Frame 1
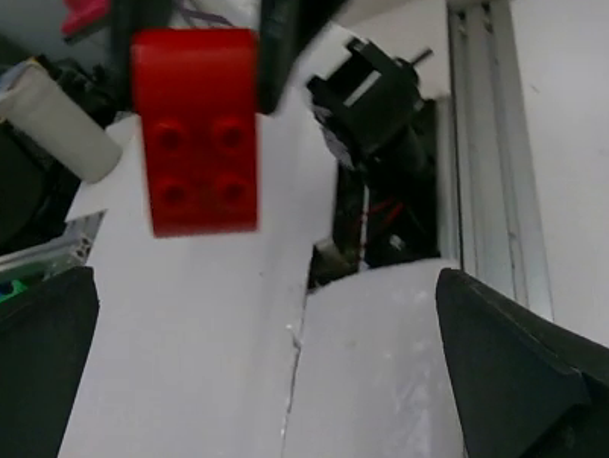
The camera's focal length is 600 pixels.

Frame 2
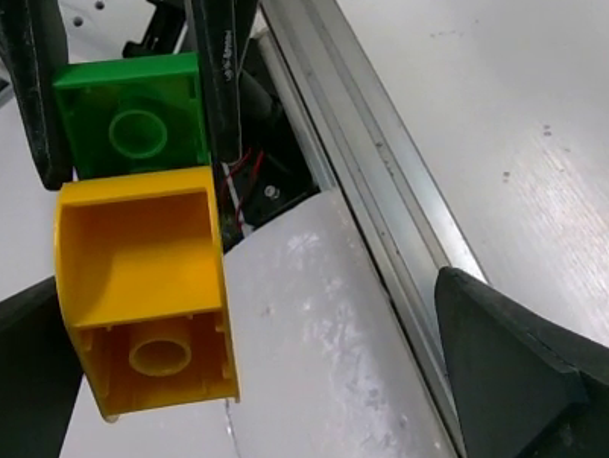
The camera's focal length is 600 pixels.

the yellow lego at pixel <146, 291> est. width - 3.1 cm
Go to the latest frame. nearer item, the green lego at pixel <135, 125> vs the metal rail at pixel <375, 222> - The green lego
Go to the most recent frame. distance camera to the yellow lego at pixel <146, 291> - 11.8 cm
